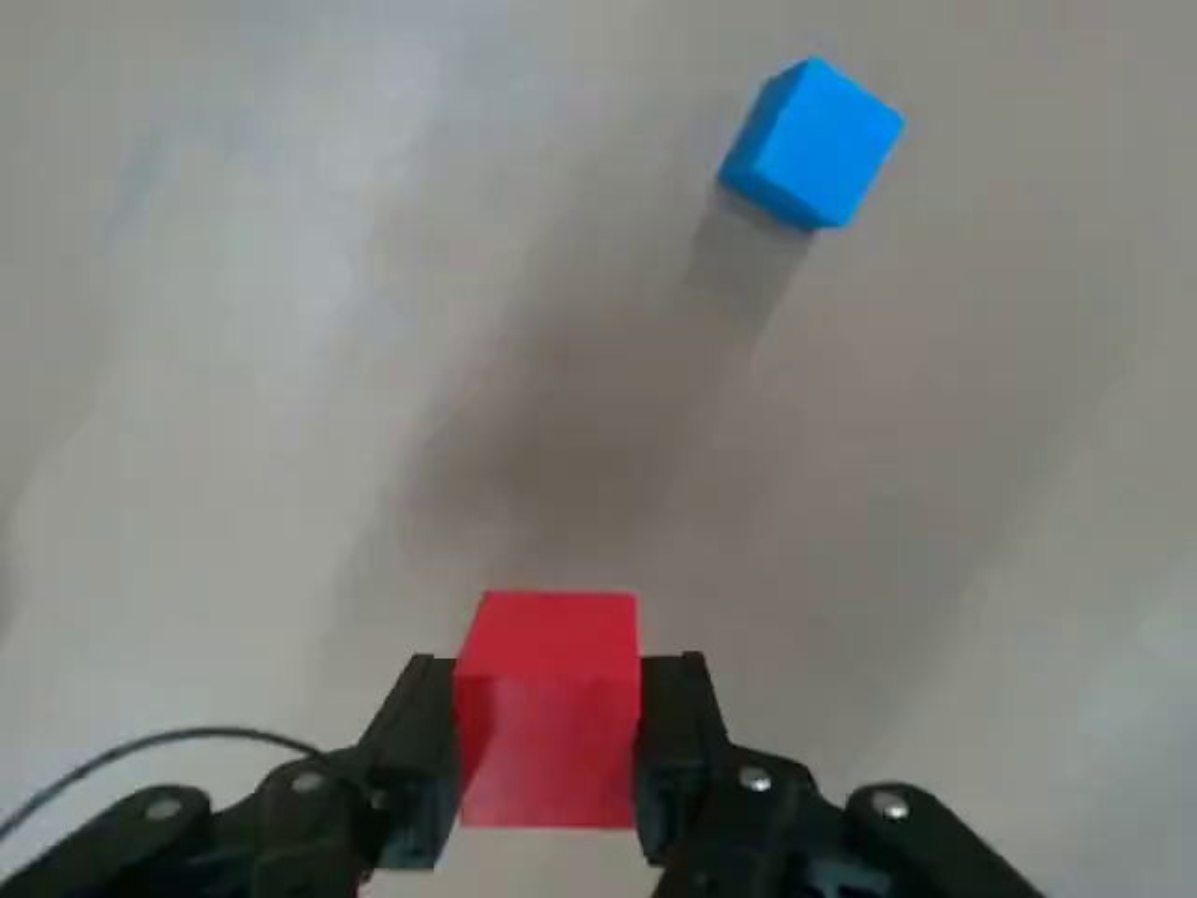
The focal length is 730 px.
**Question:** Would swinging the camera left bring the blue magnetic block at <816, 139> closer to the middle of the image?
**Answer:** no

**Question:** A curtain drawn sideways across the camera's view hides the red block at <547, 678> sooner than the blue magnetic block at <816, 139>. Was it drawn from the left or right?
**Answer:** left

